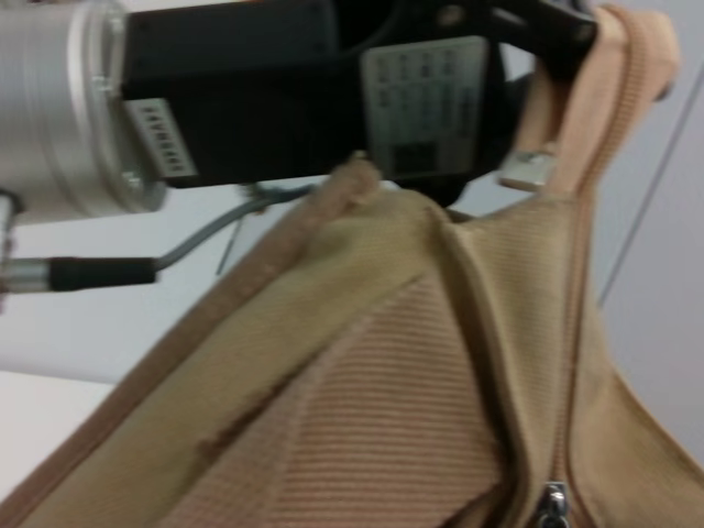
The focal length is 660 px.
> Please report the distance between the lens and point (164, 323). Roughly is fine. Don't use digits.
seventy-two centimetres
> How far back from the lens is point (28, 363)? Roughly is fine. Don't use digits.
sixty-four centimetres
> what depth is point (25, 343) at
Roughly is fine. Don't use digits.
sixty-four centimetres
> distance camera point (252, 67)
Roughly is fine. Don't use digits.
twenty centimetres
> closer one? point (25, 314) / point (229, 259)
point (25, 314)
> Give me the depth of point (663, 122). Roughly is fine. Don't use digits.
fifty-one centimetres
